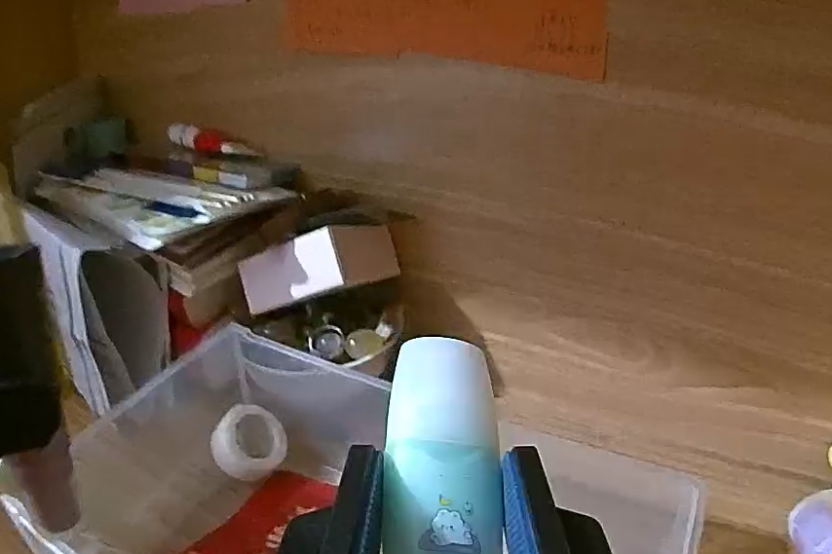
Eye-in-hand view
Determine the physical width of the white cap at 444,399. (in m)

Roughly 0.023m

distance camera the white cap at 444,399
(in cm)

Roughly 12.9cm

